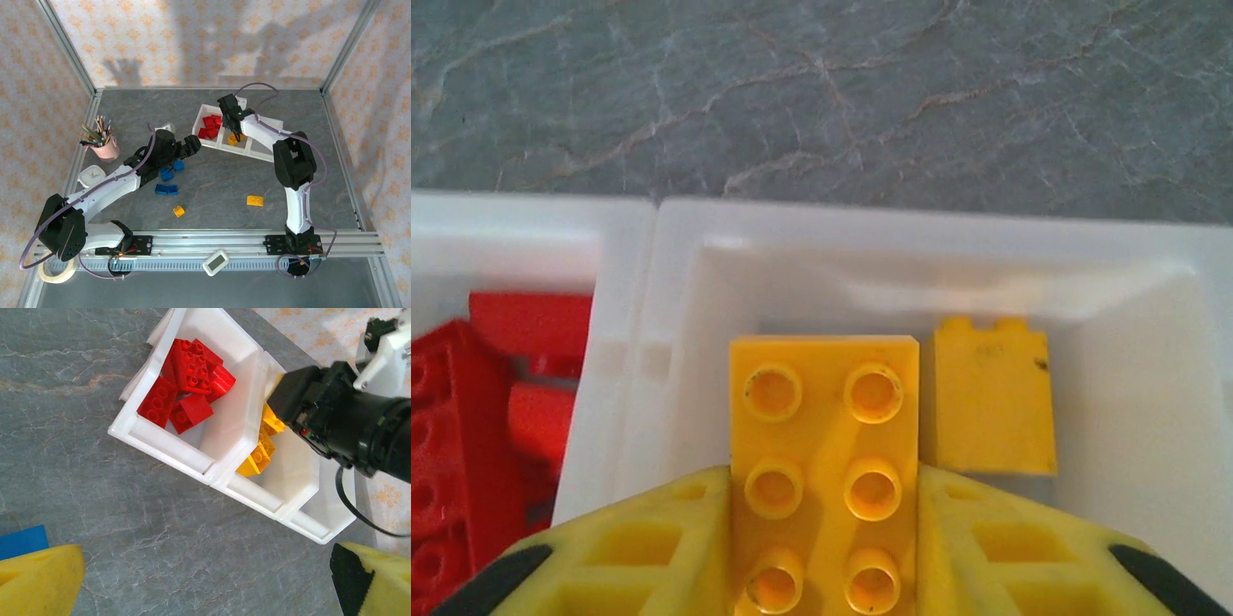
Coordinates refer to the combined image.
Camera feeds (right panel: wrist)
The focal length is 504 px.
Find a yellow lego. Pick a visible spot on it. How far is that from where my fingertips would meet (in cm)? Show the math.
Where the fingertips would meet: pixel (829, 492), depth ~ 9.3 cm
Yellow lego: pixel (822, 443), depth ~ 8.4 cm
Forward = object depth - fingertip depth = 8.4 - 9.3 = -0.9 cm
Right of the fingertips ~ -0.1 cm
Down from the fingertips ~ -1.2 cm
Straight-line distance = sqrt(forward**2 + right**2 + down**2) = sqrt((-0.9)**2 + (-0.1)**2 + (-1.2)**2) = 1.5 cm
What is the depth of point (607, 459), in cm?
9.5
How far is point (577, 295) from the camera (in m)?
0.15
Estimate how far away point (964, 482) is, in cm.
8.2
